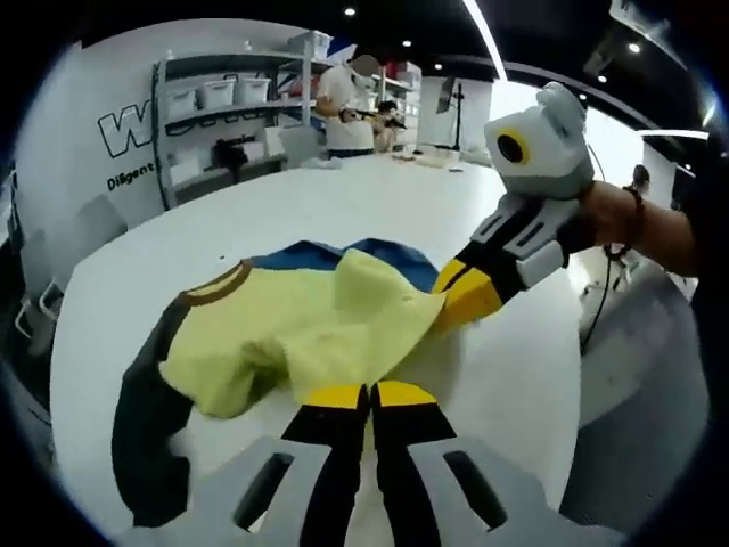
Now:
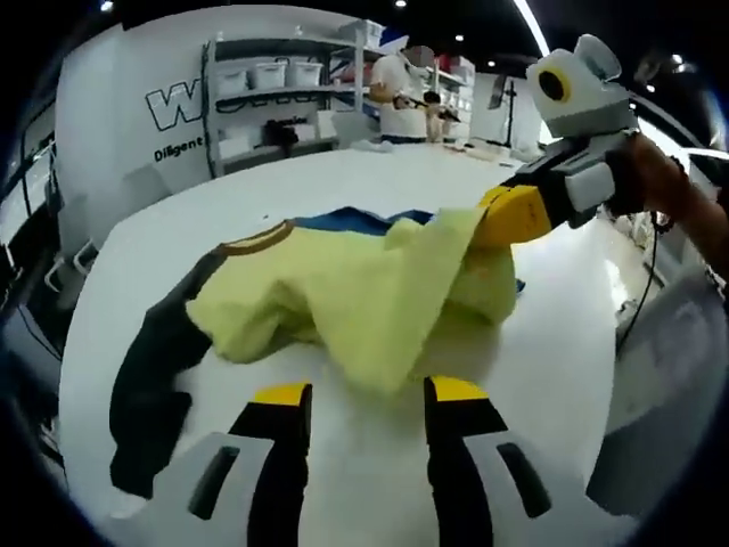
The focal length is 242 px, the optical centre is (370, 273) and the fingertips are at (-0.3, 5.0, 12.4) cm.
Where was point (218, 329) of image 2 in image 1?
[197, 390]
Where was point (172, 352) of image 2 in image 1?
[159, 418]
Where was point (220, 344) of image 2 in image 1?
[204, 404]
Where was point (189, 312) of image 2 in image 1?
[164, 375]
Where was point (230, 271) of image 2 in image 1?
[195, 324]
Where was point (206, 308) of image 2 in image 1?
[180, 368]
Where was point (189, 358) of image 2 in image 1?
[176, 421]
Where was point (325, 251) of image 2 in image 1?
[284, 293]
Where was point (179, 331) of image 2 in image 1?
[159, 395]
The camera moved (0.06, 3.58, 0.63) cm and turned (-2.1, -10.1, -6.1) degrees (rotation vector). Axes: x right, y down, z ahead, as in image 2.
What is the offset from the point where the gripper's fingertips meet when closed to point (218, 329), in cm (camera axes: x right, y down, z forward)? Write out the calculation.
Same point in image 1: (197, 390)
Lens distortion: too large to triangulate
Depth by eye ≈ 19.6 cm
Right of the camera ≈ -14.7 cm
Down from the camera ≈ 5.5 cm
From the fingertips = (right, down, depth) - fingertips = (-14.7, 5.5, 19.6) - (-0.3, 5.0, 12.4) = (-14.4, 0.5, 7.2) cm
If I closed now, would that point be between the fingertips? no
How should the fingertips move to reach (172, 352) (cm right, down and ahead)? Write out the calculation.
Same point in image 1: (159, 418)
Lens distortion: too large to triangulate
Depth by eye ≈ 17.0 cm
Right of the camera ≈ -19.5 cm
Down from the camera ≈ 7.8 cm
From the fingertips = (right, down, depth) - fingertips = (-19.5, 7.8, 17.0) - (-0.3, 5.0, 12.4) = (-19.2, 2.8, 4.6) cm
If I closed now, would that point be between the fingertips? no
